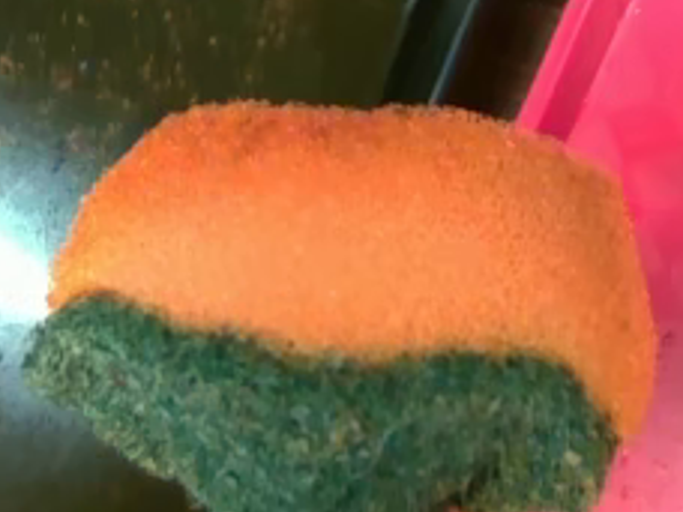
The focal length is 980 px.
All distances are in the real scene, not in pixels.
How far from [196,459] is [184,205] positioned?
0.02m

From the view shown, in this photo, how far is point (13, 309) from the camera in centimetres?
23.7

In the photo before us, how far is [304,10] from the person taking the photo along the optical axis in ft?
0.66

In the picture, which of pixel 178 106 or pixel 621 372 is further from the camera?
pixel 178 106

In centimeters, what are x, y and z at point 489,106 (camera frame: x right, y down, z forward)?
(3.2, -3.2, 20.7)

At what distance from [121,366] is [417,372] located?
0.02 metres

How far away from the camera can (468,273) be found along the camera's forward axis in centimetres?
7.0

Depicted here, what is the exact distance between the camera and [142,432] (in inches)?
2.85

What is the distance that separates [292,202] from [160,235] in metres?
0.01

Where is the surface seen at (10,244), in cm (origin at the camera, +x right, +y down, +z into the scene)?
(-7.8, -0.3, 23.0)

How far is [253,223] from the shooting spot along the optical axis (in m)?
0.07

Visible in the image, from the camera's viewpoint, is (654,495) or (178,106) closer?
(178,106)

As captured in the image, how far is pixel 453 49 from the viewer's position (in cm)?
18.1

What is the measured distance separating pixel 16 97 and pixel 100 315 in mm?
159

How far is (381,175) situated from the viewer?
0.07m

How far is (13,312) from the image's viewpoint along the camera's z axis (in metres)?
0.24

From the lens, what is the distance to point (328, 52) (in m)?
0.20

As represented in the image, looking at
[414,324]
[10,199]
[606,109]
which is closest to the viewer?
[414,324]

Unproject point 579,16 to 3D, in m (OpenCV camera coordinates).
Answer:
(0.047, -0.048, 0.190)

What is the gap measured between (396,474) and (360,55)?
0.481ft

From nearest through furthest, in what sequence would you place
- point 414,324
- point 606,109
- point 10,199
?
point 414,324, point 606,109, point 10,199

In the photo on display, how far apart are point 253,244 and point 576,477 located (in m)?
0.03

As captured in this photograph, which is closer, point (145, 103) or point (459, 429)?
point (459, 429)
